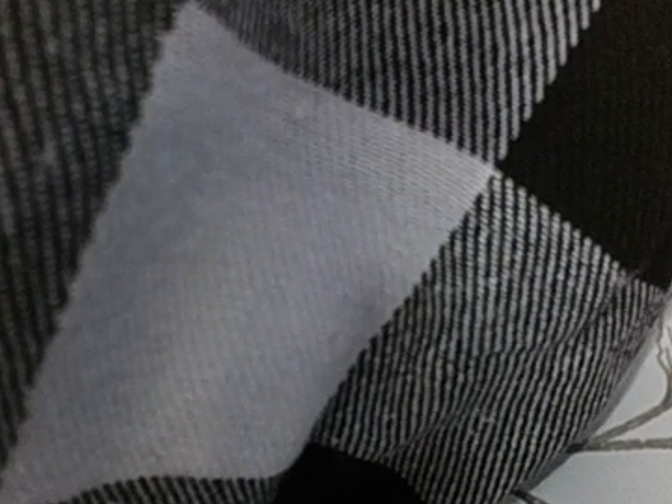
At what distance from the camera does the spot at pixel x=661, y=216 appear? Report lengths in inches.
2.6 inches

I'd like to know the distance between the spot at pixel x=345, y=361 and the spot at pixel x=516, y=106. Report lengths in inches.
1.3 inches

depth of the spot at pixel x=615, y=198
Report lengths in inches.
2.6 inches

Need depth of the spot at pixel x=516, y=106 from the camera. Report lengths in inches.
2.4 inches

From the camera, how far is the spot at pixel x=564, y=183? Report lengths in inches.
2.5 inches

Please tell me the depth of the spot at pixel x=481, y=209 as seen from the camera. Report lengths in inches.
2.6 inches

